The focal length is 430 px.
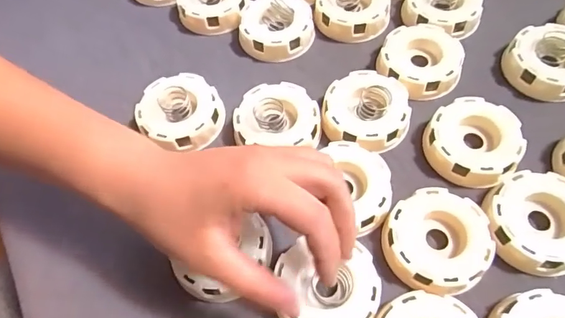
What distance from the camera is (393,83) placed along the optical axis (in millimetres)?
340

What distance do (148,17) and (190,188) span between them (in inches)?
10.82

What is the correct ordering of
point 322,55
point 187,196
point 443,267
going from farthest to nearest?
point 322,55 → point 443,267 → point 187,196

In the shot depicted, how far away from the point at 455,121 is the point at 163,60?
0.255 meters

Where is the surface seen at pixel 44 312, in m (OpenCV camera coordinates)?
(-0.156, 0.101, 0.286)

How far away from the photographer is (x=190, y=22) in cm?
40.4

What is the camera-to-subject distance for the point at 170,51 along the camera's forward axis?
1.309 feet

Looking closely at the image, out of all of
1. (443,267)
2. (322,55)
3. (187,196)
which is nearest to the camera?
(187,196)

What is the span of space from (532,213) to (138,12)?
386 millimetres

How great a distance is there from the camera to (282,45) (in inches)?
14.50

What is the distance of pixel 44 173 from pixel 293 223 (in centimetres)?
14.6

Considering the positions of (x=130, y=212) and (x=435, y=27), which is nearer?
(x=130, y=212)

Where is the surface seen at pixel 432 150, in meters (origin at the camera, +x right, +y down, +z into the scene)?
(0.109, -0.006, 0.315)

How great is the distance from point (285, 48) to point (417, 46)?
0.365 feet

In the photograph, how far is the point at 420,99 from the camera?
1.148ft

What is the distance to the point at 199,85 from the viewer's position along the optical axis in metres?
0.351

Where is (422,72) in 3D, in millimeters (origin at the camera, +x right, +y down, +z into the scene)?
(110, -68, 342)

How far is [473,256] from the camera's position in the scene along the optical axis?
267 millimetres

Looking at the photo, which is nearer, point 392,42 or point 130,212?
point 130,212

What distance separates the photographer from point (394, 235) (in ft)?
0.911

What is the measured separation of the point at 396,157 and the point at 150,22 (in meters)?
0.269

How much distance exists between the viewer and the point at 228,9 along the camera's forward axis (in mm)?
390
